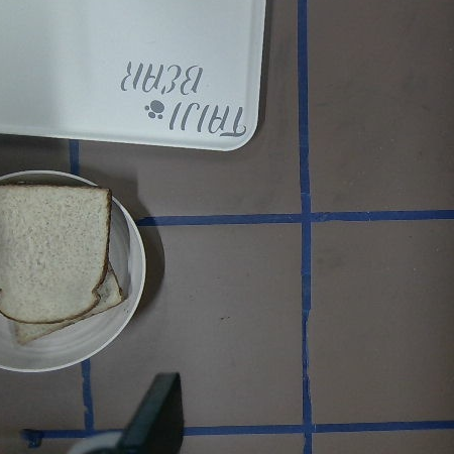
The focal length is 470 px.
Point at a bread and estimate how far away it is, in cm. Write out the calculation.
Location: (49, 229)
Opposite edges: (48, 185), (48, 322)
Apparent size = 322 - 185 = 137 px
Actual size ≈ 13.9 cm
Depth = focal length * actual size / apparent size = 470 * 13.9 / 137 = 47.7 cm
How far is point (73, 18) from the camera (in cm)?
48.1
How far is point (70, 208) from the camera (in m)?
0.458
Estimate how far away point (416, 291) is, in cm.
51.5
